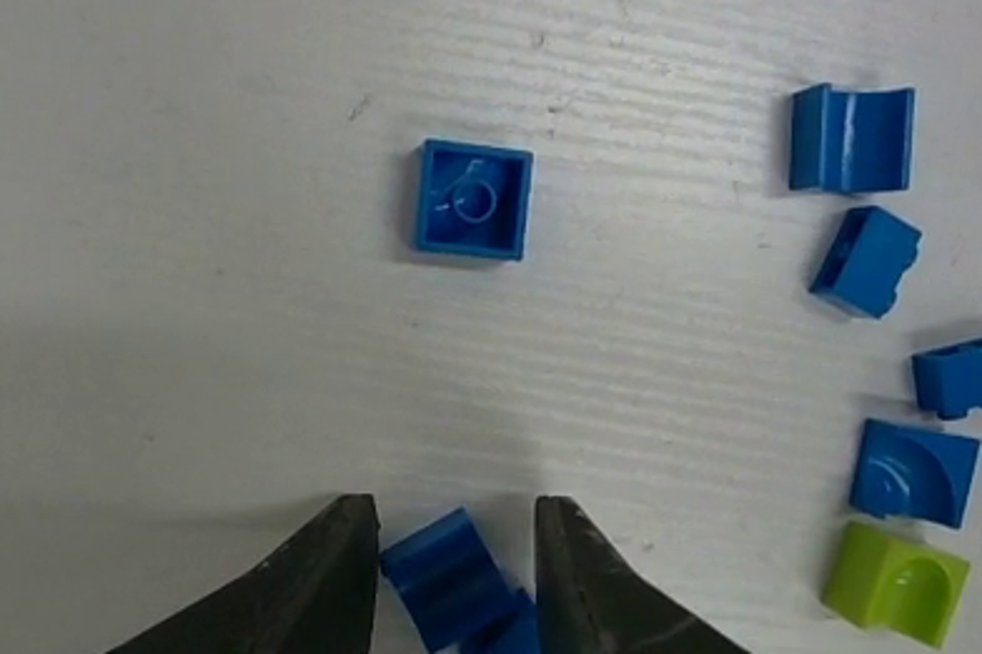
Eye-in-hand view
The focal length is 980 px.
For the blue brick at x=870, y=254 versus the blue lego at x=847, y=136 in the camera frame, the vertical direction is down.
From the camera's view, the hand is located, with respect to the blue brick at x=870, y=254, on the left.
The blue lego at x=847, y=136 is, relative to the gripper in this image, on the right.
